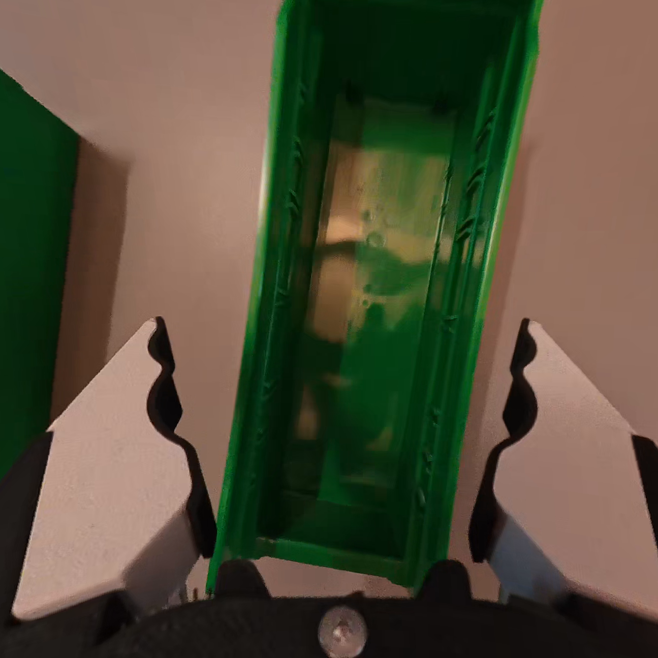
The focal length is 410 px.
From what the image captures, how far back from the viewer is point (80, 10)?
280 millimetres

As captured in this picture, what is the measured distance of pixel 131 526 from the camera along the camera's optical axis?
2.56 inches

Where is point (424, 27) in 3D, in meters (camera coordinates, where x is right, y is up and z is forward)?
(0.046, 0.143, 0.200)

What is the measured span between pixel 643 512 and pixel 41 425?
0.340 metres

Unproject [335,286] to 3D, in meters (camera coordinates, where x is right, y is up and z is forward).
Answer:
(0.005, 0.027, 0.267)

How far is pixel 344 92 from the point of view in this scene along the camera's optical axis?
0.842 feet

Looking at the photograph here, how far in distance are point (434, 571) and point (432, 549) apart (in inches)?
5.61

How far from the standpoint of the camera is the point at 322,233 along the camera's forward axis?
0.267 m

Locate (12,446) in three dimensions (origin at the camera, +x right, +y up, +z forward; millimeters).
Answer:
(-201, -76, 265)

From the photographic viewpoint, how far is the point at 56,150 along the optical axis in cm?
26.4

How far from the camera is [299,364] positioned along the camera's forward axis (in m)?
0.269

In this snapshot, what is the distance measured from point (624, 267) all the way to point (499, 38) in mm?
157

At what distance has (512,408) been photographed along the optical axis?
0.102 metres

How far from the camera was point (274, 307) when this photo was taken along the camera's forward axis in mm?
199

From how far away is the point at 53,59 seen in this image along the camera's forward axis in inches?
11.16
